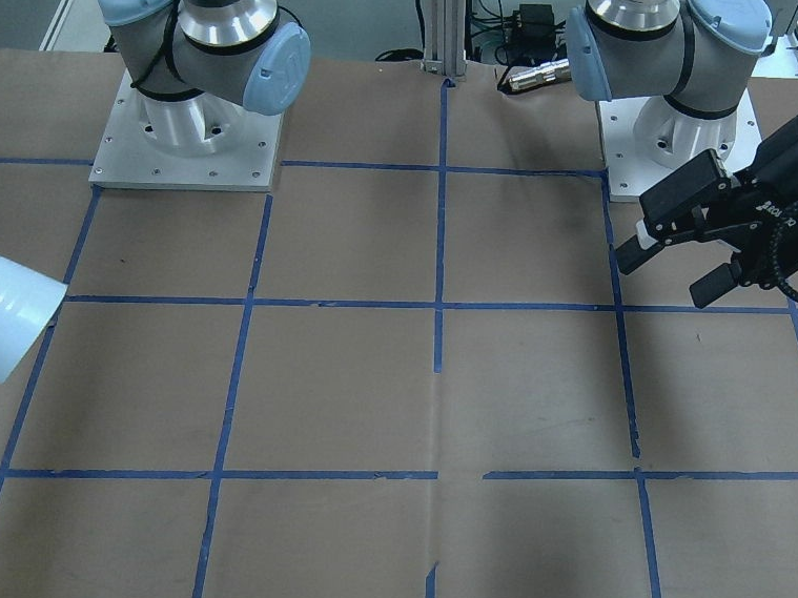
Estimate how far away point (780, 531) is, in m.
0.84
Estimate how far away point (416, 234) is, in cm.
102.7
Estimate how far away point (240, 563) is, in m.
0.79
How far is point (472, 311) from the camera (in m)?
0.96
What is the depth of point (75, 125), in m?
1.10
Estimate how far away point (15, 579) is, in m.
0.77
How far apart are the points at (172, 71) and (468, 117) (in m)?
0.43
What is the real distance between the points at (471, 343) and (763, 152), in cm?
52.4
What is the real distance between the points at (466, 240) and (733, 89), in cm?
41.7
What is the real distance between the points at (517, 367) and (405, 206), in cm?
30.0
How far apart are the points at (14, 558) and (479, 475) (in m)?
0.51
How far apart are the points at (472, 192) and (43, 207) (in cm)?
59.8
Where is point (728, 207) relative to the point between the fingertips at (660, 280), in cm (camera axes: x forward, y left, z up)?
-7.8, -2.7, 3.9
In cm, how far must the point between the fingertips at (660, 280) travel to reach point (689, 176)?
10.7
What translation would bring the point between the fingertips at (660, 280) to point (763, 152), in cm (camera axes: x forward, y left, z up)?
-9.4, -4.5, 7.1
